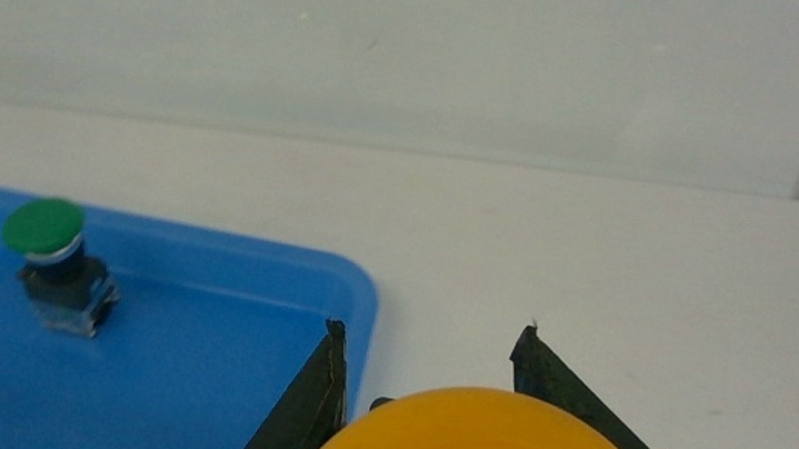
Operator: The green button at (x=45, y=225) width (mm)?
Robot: 38 mm
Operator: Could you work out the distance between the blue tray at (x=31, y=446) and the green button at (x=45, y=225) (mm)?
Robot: 107 mm
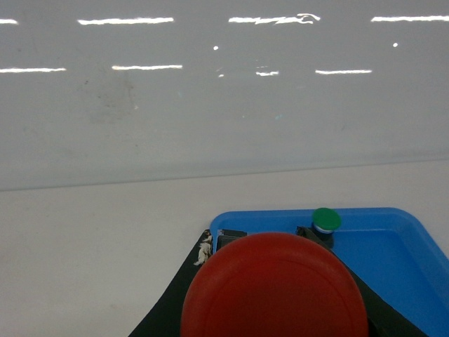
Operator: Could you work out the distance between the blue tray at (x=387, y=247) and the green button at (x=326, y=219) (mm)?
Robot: 136 mm
